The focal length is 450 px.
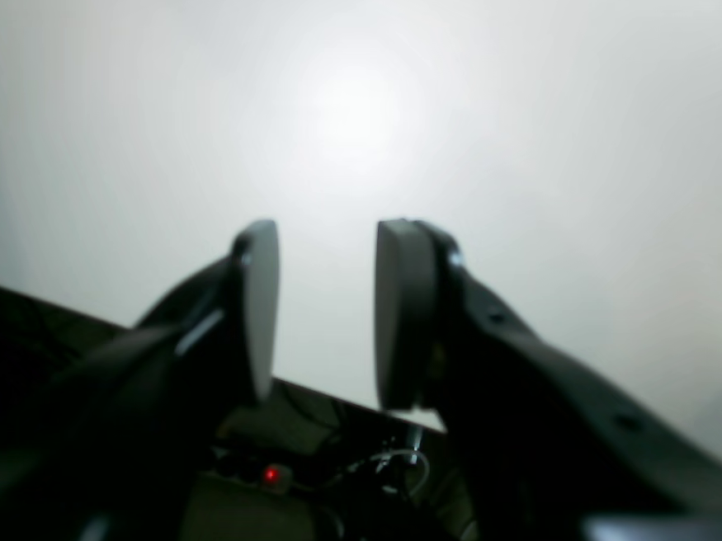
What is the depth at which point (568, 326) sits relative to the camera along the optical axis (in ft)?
0.807

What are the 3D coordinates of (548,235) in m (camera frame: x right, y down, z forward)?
(0.105, -0.020, 0.260)

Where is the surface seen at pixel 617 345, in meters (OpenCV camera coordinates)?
(0.138, 0.040, 0.249)

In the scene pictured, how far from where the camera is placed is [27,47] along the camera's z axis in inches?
8.72

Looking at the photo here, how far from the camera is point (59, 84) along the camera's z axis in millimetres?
220

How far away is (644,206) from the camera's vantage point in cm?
28.0

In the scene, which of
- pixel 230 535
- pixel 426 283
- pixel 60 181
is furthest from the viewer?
pixel 230 535

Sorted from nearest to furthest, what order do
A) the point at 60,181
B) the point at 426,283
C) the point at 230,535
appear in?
the point at 426,283, the point at 60,181, the point at 230,535

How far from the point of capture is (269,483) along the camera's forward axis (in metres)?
0.820

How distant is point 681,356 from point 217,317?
0.887 feet

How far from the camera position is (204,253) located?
213mm

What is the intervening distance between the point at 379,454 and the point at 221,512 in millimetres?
324

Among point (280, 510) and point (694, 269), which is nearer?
point (694, 269)

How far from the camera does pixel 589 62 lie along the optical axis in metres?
0.304

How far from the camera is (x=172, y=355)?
0.229 ft

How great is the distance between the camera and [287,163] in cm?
23.6

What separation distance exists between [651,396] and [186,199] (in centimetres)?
26.2

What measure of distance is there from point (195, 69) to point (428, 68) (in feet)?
0.443

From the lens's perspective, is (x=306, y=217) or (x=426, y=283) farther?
(x=306, y=217)

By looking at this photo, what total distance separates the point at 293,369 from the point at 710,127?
1.038 feet

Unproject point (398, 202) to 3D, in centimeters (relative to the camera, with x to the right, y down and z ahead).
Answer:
(1.9, -3.7, 24.4)

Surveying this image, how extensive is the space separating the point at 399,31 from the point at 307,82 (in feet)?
0.234

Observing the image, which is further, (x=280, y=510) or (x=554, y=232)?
(x=280, y=510)
